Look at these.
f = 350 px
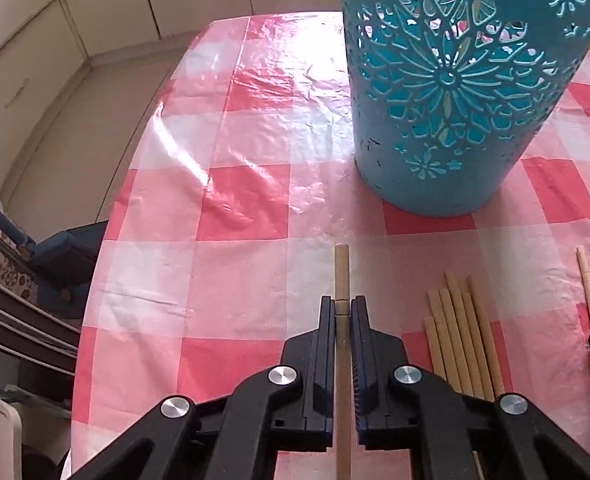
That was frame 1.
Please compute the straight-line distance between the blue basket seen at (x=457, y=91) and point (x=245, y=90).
19.6 cm
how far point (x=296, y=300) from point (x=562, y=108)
28.9 cm
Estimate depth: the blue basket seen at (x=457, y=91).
11.0 cm
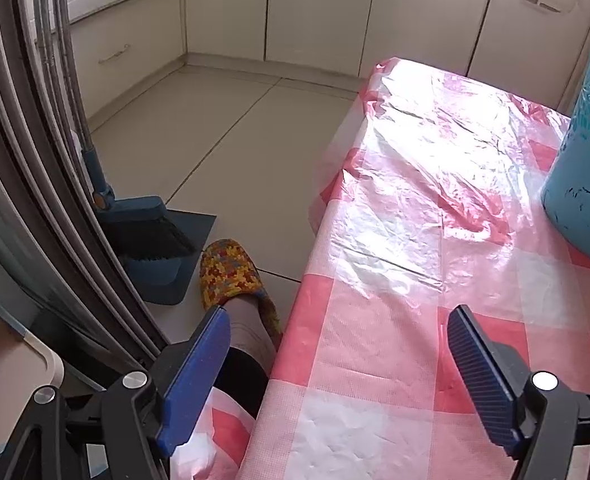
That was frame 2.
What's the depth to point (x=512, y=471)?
10.4 cm
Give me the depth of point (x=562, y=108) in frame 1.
22.9 cm
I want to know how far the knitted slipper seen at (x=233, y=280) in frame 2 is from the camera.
54.8 cm
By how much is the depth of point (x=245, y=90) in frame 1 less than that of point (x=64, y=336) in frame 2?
24.0 cm
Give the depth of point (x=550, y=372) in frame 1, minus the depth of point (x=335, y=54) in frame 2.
-96.6 cm
